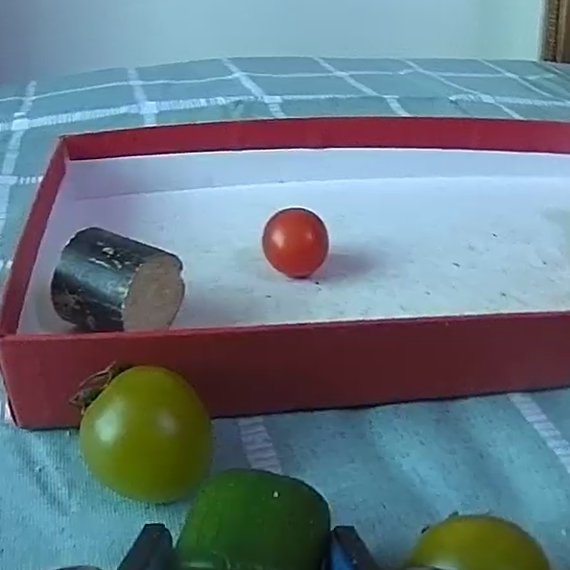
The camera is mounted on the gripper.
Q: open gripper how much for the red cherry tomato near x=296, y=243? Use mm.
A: 26 mm, roughly.
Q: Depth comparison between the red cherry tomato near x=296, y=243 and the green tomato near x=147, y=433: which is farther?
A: My answer is the red cherry tomato.
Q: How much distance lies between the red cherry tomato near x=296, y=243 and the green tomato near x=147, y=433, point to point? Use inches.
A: About 4.9 in, straight-line.
